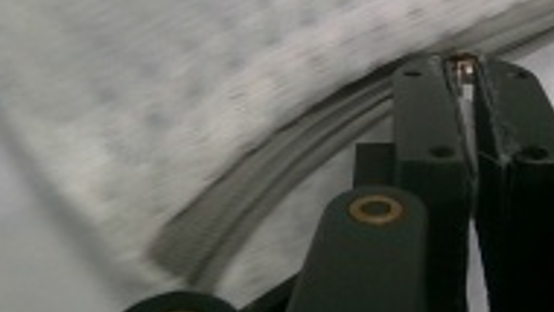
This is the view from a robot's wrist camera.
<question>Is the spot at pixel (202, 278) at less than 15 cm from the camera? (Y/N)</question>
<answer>Y</answer>
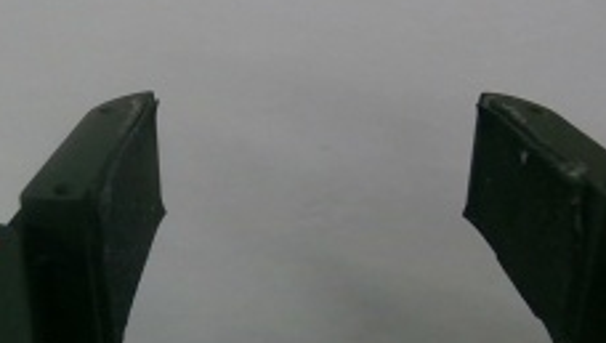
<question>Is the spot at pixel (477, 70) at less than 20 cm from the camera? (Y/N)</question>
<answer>Y</answer>
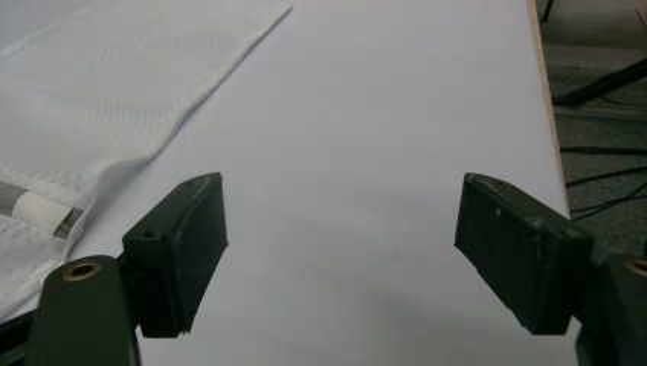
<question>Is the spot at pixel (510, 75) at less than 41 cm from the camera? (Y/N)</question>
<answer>Y</answer>
